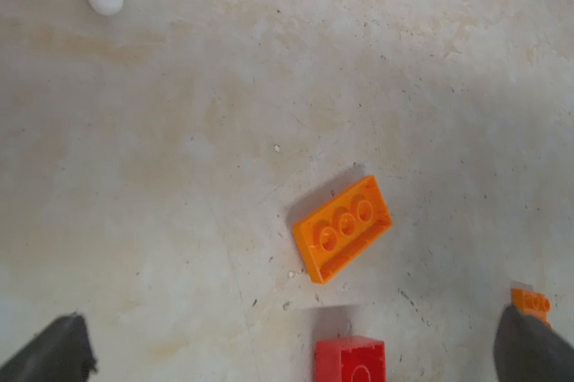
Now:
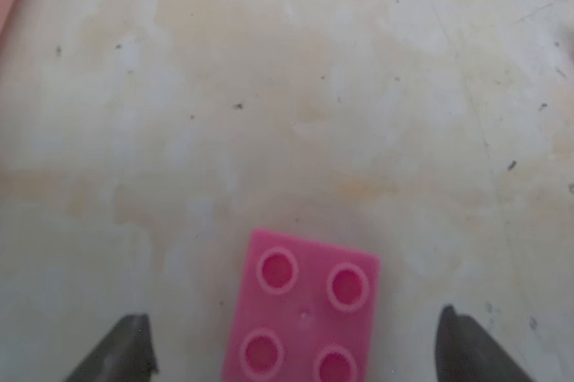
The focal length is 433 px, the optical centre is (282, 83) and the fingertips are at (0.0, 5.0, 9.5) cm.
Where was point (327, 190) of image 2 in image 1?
[144, 357]
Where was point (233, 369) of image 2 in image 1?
out of view
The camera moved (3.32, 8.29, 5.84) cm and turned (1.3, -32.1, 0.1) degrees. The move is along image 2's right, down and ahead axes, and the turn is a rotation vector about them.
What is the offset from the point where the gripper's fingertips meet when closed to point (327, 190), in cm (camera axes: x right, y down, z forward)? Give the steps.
Same point in image 1: (144, 357)
Lens distortion: small, but non-square pixels can throw off triangulation
Depth by eye ≈ 12.2 cm
Right of the camera ≈ 1.3 cm
Down from the camera ≈ 2.8 cm
From the fingertips = (right, down, depth) − fingertips = (1.3, 2.8, 12.2) − (0.0, 5.0, 9.5) = (1.3, -2.2, 2.7) cm
If I closed now, would that point be between the fingertips? no
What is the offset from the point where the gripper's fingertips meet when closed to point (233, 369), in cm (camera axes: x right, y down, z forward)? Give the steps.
Same point in image 1: out of view, so can't triangulate
Depth by eye ≈ 9.7 cm
Right of the camera ≈ -1.1 cm
Down from the camera ≈ 6.0 cm
From the fingertips = (right, down, depth) − fingertips = (-1.1, 6.0, 9.7) − (0.0, 5.0, 9.5) = (-1.1, 1.0, 0.2) cm
If I closed now, would that point be between the fingertips? yes
